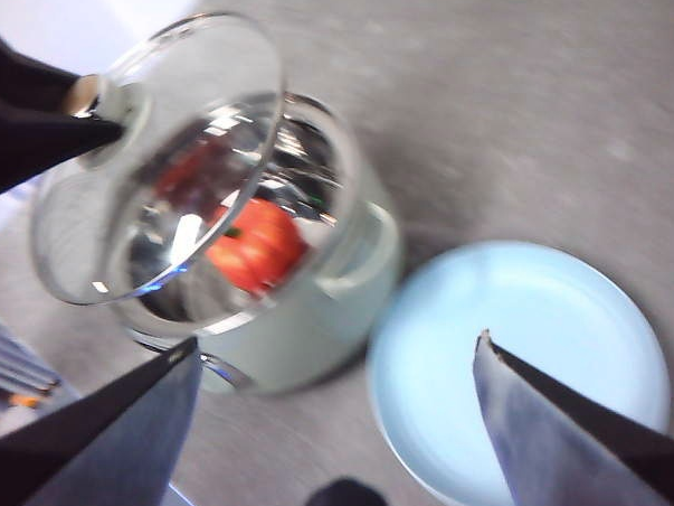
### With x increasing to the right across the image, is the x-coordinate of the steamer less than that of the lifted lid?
no

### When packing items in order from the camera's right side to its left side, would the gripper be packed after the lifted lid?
no

